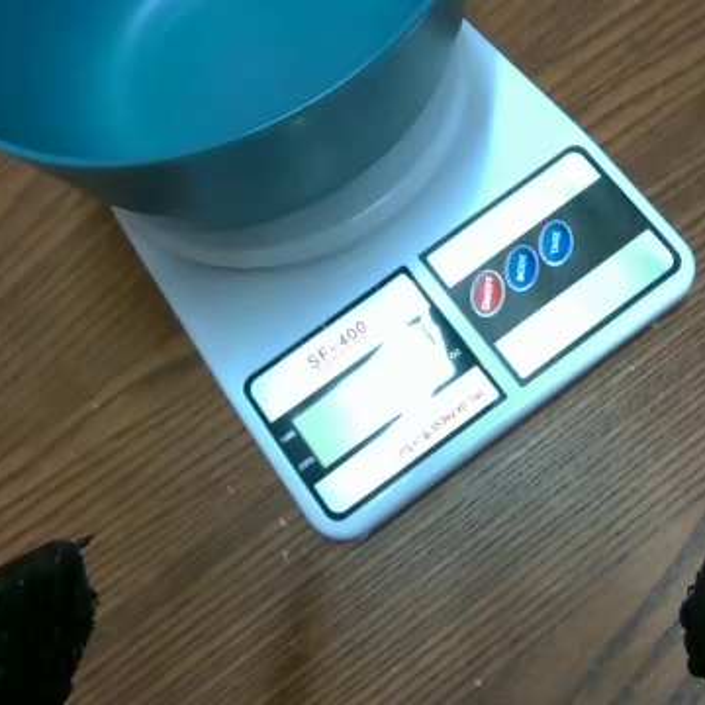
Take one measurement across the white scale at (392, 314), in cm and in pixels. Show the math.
Physical size ~ 15.1 cm
Edges: (221, 386), (591, 139)
Size in pixels = sqrt((591 - 221)**2 + (386 - 139)**2) = 445 px
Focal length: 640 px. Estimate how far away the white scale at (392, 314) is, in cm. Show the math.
Distance from the camera = focal length * physical size / size in pixels = 640 * 15.1 / 445 = 21.7 cm
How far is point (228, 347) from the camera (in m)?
0.214
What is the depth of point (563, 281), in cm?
20.8
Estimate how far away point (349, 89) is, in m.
0.143
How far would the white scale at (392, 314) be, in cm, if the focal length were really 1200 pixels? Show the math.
Distance from the camera = focal length * physical size / size in pixels = 1200 * 15.1 / 445 = 40.7 cm
